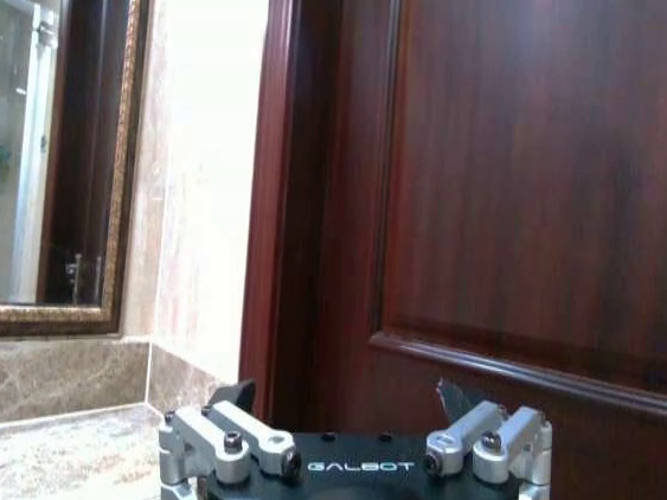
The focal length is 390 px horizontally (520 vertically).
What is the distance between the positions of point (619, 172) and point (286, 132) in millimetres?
488

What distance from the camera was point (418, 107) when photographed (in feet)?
2.132

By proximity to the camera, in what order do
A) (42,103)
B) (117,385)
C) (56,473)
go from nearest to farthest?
(56,473)
(117,385)
(42,103)

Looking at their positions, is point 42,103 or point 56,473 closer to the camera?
point 56,473

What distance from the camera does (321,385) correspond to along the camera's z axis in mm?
732

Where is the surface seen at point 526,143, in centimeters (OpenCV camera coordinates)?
(26.2, -10.8, 53.3)

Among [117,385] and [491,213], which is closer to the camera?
[491,213]

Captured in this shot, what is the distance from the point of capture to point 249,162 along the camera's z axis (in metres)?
0.781

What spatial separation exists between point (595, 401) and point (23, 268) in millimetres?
2390

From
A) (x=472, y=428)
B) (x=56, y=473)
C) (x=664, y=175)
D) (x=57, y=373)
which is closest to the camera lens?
(x=472, y=428)

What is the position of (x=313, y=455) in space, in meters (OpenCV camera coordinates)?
(-0.007, 0.057, 0.142)

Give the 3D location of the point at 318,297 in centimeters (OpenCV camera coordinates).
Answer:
(-3.0, 6.9, 75.1)

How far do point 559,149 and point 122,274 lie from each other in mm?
885

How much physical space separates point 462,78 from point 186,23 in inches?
29.54

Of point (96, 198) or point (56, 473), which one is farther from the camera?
point (96, 198)

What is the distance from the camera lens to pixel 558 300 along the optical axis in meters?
0.491

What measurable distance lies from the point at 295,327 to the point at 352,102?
336 mm

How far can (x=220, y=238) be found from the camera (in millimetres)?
817

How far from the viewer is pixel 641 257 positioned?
439 mm

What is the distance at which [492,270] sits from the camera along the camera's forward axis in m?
0.548

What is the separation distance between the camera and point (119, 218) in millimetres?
879

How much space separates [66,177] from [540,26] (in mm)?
1873

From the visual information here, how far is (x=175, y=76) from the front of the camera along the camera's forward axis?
101.8 centimetres
